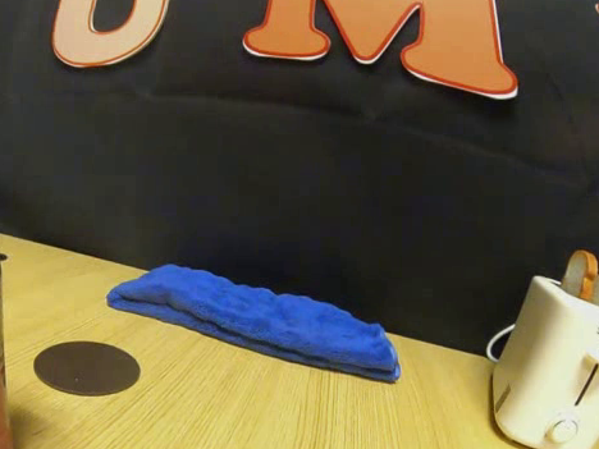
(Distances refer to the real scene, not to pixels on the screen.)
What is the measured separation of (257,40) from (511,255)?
478mm

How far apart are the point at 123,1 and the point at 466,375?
849 mm

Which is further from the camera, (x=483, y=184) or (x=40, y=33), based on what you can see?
(x=40, y=33)

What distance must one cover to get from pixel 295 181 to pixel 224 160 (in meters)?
0.110

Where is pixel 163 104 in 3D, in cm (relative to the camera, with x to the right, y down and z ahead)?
(-19.8, -22.1, 59.5)

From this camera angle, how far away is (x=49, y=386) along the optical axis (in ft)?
0.846

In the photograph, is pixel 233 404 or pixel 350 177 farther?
pixel 350 177

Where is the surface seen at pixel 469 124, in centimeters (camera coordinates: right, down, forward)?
(22.9, -15.3, 49.5)

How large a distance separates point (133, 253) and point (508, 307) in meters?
0.603

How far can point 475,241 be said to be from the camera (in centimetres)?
52.1

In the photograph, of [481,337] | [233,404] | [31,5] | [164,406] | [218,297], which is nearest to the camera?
[164,406]

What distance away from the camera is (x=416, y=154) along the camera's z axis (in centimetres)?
52.4

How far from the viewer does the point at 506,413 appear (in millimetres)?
341

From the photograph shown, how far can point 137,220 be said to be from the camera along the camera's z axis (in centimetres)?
63.4

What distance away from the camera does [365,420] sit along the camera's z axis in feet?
1.097

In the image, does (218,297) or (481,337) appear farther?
(481,337)

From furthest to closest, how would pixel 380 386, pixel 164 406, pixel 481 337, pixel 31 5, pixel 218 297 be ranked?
pixel 31 5
pixel 481 337
pixel 218 297
pixel 380 386
pixel 164 406

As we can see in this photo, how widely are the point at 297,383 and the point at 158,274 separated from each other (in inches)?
11.03

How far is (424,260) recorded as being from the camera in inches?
21.47

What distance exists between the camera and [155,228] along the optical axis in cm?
62.9

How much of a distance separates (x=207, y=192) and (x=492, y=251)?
41.8 cm

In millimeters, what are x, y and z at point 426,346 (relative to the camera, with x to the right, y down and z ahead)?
(198, 190, 567)

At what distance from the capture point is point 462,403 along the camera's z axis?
40.4 cm
